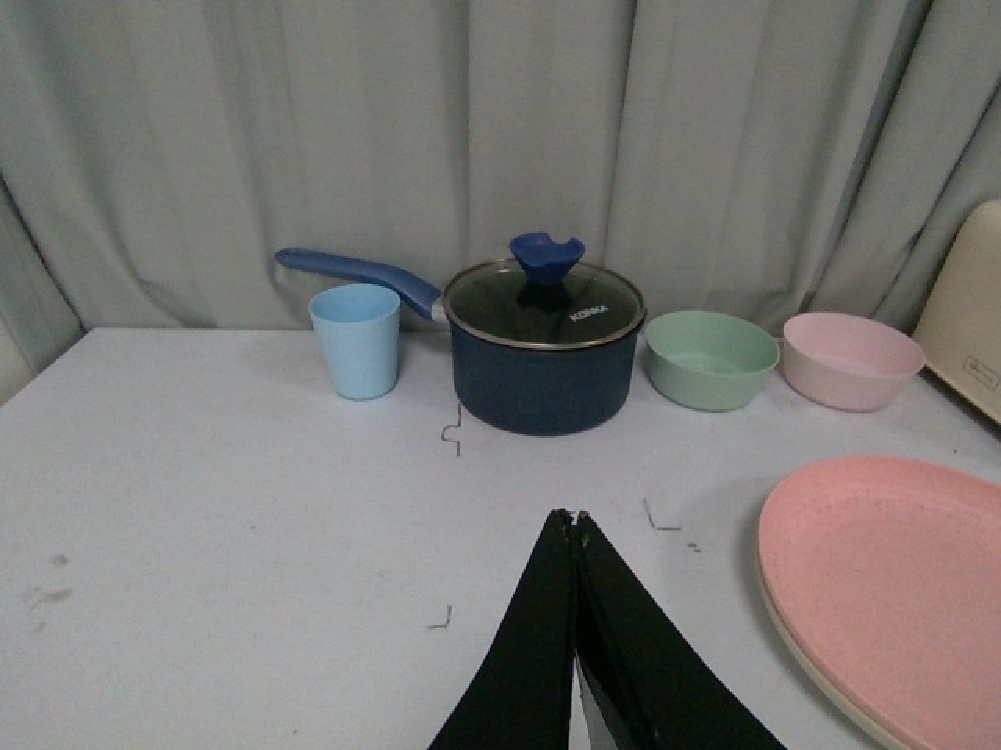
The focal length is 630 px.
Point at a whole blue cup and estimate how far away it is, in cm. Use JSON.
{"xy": [349, 332], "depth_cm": 51.3}
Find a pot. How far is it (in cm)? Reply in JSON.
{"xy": [543, 297], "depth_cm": 51.9}
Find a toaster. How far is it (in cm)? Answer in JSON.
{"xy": [957, 332], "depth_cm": 56.4}
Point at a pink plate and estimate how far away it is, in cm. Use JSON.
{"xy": [881, 547], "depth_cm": 40.3}
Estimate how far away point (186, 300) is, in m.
0.637
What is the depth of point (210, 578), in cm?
39.1
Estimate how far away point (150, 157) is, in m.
0.536
